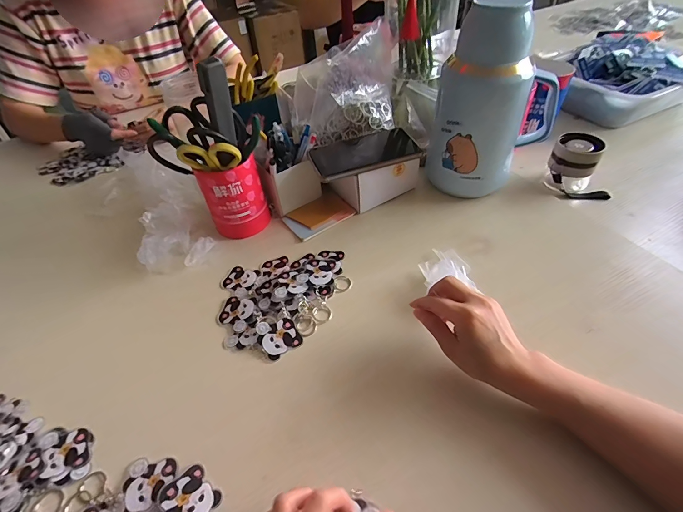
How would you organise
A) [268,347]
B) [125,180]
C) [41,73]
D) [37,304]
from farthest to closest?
[41,73] > [125,180] > [37,304] > [268,347]

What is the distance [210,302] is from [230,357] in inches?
3.60

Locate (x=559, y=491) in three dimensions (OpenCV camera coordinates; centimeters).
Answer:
(18.7, 20.3, 30.1)

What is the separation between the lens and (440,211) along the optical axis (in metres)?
0.56

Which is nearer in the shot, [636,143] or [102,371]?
[102,371]

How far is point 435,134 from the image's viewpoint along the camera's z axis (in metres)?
0.56

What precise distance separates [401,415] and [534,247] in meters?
0.32

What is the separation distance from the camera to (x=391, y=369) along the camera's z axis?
374mm

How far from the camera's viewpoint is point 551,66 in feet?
2.00

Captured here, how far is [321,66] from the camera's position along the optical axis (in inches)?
19.85

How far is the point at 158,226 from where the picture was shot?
1.722ft

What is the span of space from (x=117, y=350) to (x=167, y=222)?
0.19 metres

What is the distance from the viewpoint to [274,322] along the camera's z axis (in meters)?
0.43

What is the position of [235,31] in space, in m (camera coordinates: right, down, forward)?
(-0.736, -1.553, 2.422)

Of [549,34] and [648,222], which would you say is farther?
[549,34]

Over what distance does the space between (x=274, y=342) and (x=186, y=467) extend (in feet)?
0.48

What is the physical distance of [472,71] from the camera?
0.46m

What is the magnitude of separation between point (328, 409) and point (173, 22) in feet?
3.07

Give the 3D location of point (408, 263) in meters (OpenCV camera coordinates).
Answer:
(0.096, 0.010, 0.497)

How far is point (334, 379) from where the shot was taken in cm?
38.2

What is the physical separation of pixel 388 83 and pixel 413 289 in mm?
388

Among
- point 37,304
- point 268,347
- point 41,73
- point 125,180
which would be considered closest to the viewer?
point 268,347

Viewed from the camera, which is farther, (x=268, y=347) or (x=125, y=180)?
(x=125, y=180)
